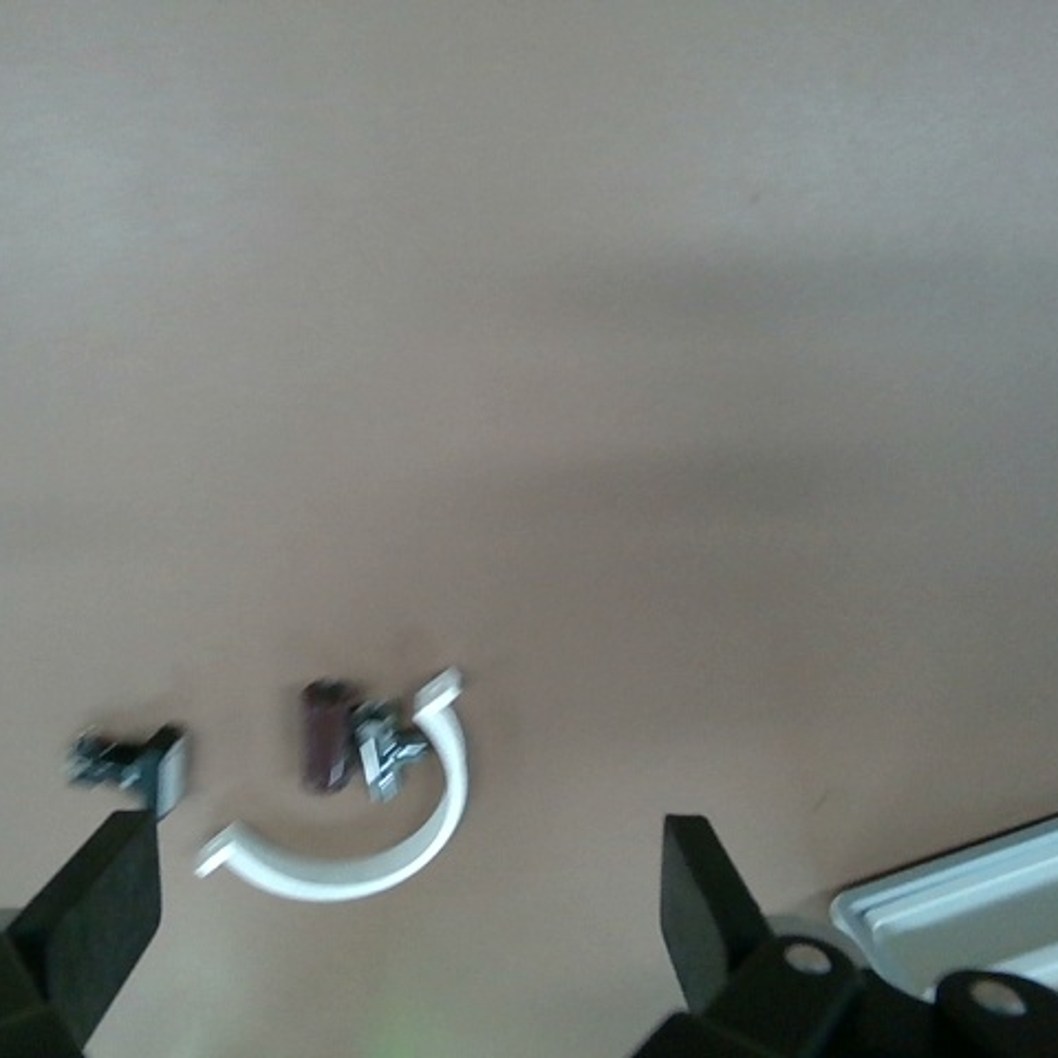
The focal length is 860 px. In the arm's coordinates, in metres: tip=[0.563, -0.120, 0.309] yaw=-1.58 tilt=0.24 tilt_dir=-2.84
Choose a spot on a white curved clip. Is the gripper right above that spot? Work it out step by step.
White curved clip: at (417, 854)
Spot straight below the gripper: (398, 472)
Error right in the picture ≈ 0.001 m
Error up in the picture ≈ -0.241 m
Picture right, in the arm's axes = (cos(yaw), sin(yaw)) = (cos(-1.58), sin(-1.58)) = (-0.009, -1.000)
Picture up, in the arm's axes = (-sin(yaw), cos(yaw)) = (1.000, -0.009)
Move = error right × picture right + error up × picture up = 0.001 × (-0.009, -1.000) + (-0.241) × (1.000, -0.009) = (-0.241, 0.001) m
New position = tip + move = (0.563, -0.120) + (-0.241, 0.001) = (0.322, -0.119) m
Distance to move = √((-0.241)² + 0.001²) = 0.241 m
Lined up (within 0.02 m)? 0.241 ≥ 0.02, so no
